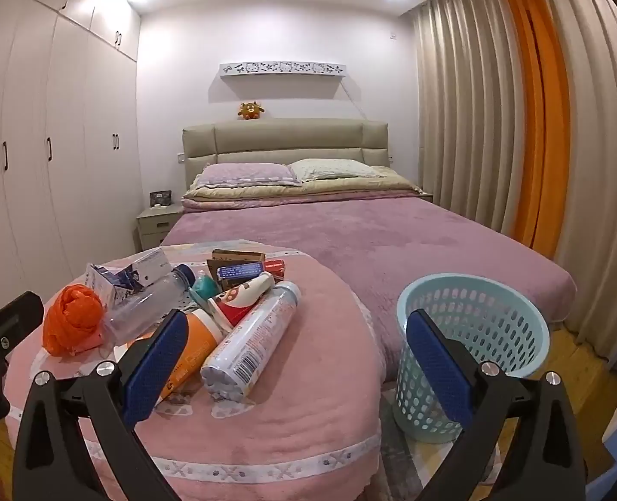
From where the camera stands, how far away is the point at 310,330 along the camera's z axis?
316 mm

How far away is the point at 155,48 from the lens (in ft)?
5.383

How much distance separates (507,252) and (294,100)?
2117mm

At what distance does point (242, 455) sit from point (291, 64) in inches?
100.56

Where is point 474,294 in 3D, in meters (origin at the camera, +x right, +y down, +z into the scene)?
(0.322, 0.088, 0.439)

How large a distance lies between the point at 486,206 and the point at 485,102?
83.0cm

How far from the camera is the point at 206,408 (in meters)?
0.208

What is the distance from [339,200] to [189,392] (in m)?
1.639

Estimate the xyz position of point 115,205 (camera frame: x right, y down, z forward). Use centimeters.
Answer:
(-145.1, -32.5, 158.8)

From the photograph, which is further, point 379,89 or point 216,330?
point 379,89

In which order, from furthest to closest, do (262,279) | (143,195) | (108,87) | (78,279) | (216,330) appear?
(143,195) > (108,87) > (78,279) > (262,279) > (216,330)

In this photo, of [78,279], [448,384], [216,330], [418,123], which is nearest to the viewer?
[448,384]

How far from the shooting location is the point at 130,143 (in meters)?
1.805

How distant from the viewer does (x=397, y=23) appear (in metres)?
1.980

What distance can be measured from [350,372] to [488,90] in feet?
7.108

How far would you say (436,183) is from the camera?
7.624 feet

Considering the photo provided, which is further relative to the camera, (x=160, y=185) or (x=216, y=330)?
(x=160, y=185)

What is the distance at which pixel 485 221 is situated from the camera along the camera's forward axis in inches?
69.70

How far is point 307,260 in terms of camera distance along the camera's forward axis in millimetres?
485

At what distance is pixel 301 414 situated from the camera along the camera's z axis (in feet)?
0.689

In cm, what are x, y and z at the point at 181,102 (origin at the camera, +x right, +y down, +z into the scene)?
(-115.0, -133.2, 192.9)

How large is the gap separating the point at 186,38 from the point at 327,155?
1.811 metres

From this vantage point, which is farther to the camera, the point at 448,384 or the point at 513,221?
the point at 513,221
